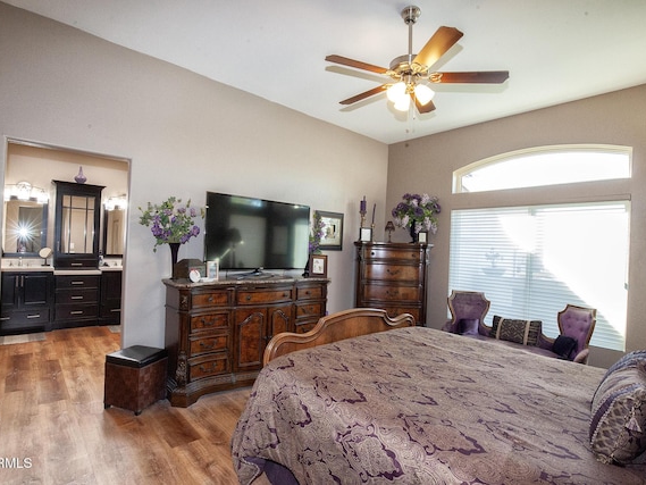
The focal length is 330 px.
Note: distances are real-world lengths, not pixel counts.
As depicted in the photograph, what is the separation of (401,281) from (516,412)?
3154mm

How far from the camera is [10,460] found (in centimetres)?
207

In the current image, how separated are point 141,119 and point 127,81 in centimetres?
35

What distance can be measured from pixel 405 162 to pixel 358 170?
2.67ft

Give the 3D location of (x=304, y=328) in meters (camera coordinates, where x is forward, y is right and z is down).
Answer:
(3.79, -0.21, 0.99)

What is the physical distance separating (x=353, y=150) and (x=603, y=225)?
10.3 feet

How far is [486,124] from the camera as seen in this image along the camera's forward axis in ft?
14.5

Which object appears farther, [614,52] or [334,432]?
[614,52]

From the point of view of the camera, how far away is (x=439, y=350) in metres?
2.19

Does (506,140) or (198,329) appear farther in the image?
(506,140)

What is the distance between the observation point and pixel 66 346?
14.1 feet

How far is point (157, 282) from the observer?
3.22 metres

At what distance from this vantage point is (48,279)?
4909 mm

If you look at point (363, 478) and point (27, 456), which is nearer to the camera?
point (363, 478)

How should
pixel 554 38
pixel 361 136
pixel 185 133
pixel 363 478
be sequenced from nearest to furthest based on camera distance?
pixel 363 478 < pixel 554 38 < pixel 185 133 < pixel 361 136

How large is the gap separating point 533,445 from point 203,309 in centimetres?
260

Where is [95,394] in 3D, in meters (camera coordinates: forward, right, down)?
(3.01, -2.13, 1.42)

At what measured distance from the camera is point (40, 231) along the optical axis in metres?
5.23

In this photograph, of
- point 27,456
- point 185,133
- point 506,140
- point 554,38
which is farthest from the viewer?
point 506,140

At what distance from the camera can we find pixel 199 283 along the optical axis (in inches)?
117

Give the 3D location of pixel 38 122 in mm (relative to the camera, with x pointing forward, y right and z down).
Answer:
(2589, -2302, -971)

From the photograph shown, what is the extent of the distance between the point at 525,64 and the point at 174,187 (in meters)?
3.51

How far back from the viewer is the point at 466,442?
1.12m
